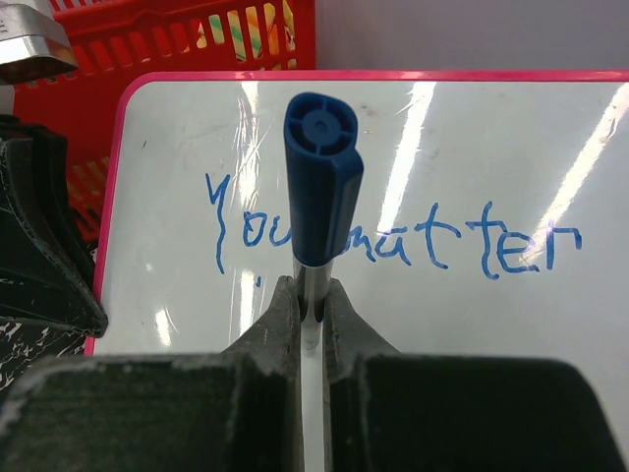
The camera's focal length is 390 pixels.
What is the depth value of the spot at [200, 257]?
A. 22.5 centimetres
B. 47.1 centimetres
A.
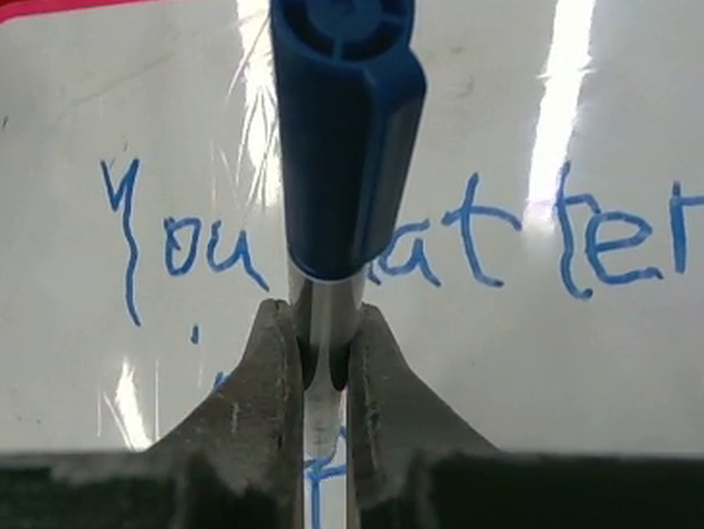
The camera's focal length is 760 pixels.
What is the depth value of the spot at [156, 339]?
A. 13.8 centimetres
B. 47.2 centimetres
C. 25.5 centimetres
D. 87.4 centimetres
C.
